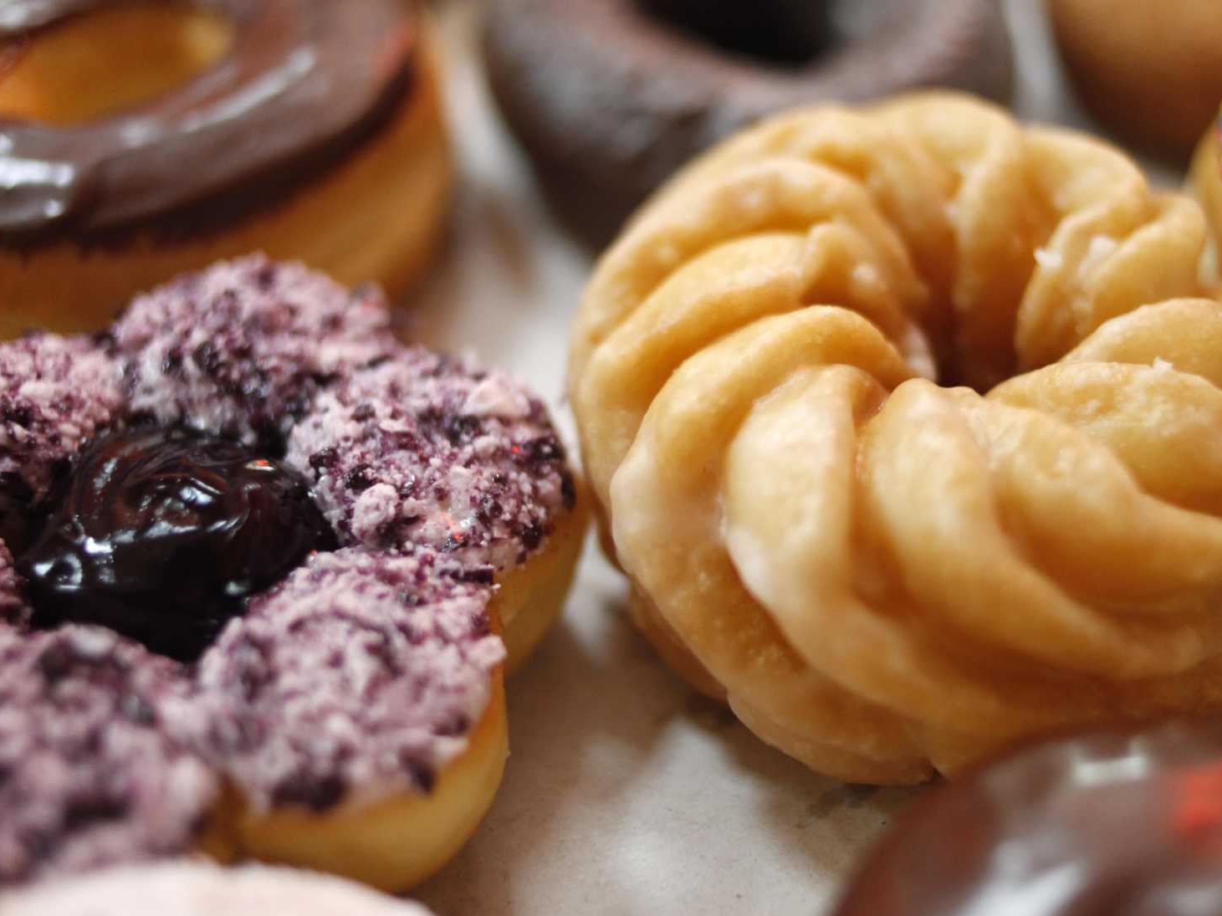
Comparing the point at [334, 53] and the dark berry filling, the more distant object is the point at [334, 53].
Along the camera's viewing axis, the plain glazed donut at [914, 478] is 0.207 m out.
The straight-line distance between the dark berry filling at [167, 536] and the plain glazed donut at [914, 478] is 0.081 m.
From the lens, the point at [953, 174] is about 0.260 m away.
The distance of the point at [683, 456] from the point at [953, 174] is about 0.066 m.
distance from the point at [334, 53] to the point at [305, 169] is roughly 0.023 m
